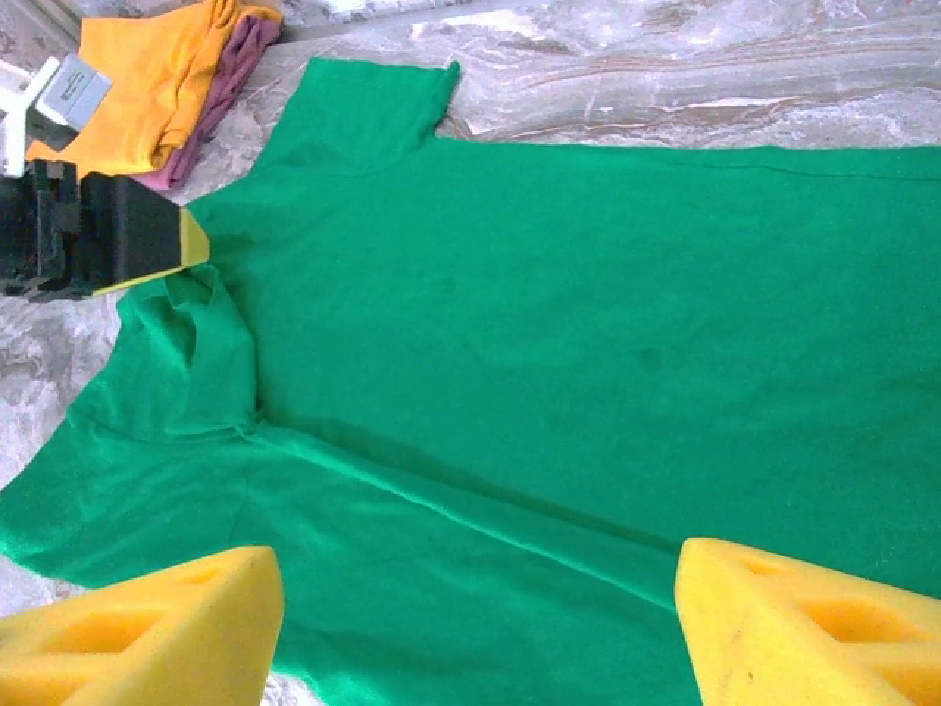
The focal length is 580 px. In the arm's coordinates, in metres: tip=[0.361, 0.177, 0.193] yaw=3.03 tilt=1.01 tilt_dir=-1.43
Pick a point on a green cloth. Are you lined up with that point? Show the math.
Green cloth: at (468, 375)
Going straight down, the gripper lands at: (636, 631)
Gap right in the picture ≈ -0.069 m
Gap up in the picture ≈ 0.128 m
Picture right, in the arm's axes = (cos(yaw), sin(yaw)) = (cos(3.03), sin(3.03)) = (-0.994, 0.111)
Picture up, in the arm's axes = (-sin(yaw), cos(yaw)) = (-0.111, -0.994)
Move = gap right * picture right + gap up * picture up = -0.069 * (-0.994, 0.111) + 0.128 * (-0.111, -0.994) = (0.054, -0.135) m
New position = tip + move = (0.361, 0.177) + (0.054, -0.135) = (0.415, 0.042) m
Length of the move = sqrt(0.054^2 + (-0.135)^2) = 0.145 m
Lined up (within 0.02 m)? 0.145 >= 0.02, so no
